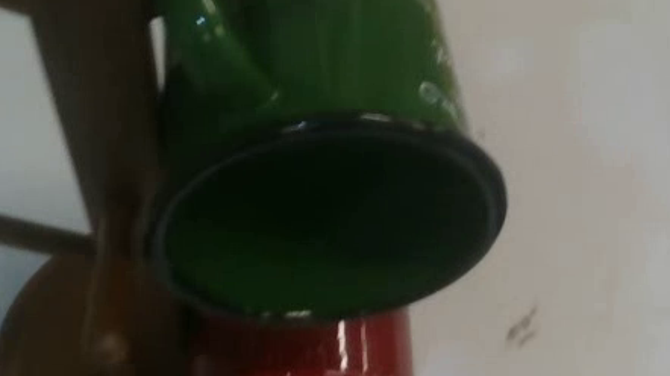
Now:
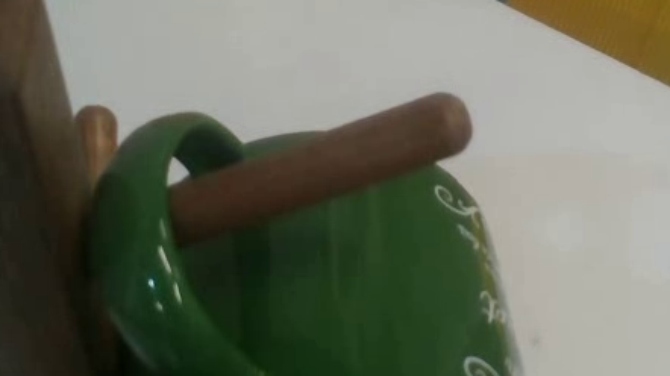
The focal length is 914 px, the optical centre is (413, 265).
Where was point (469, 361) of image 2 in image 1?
[423, 86]
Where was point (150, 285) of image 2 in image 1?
[198, 22]
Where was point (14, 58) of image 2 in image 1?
out of view
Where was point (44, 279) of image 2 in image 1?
[122, 17]
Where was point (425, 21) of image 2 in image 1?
out of view
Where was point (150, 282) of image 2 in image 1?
[199, 20]
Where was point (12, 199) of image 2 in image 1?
out of view
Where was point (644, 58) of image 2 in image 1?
out of view
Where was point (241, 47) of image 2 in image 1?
out of view
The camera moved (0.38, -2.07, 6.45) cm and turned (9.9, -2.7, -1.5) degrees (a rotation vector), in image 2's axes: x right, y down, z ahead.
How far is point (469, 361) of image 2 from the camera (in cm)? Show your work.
In image 1: (423, 86)
Lens distortion: small
Corrected for the turn = (423, 86) rotated by (-9.9, 2.7, 1.5) degrees = (468, 247)
Shift in y = 247 - 361 = -114 px
Pixels from centre = 247 - 265 = -18 px
Depth = (focal length × move down - pixels from centre × move ahead) / shift = (914 × (-2.07) - (-18) × 6.45) / (-114) = (-1891.98 - (-116.1)) / (-114) = -1775.88 / (-114) = 15.6 cm
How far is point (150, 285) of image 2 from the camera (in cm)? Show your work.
In image 1: (198, 22)
Lens distortion: small
Corrected for the turn = (198, 22) rotated by (-9.9, 2.7, 1.5) degrees = (253, 182)
Shift in x = 253 - 150 = 103 px
Pixels from centre = 253 - 413 = -160 px
Depth = (focal length × move right - pixels from centre × move ahead) / shift = (914 × 0.38 - (-160) × 6.45) / 103 = (347.32 - (-1032)) / 103 = 1379.32 / 103 = 13.4 cm
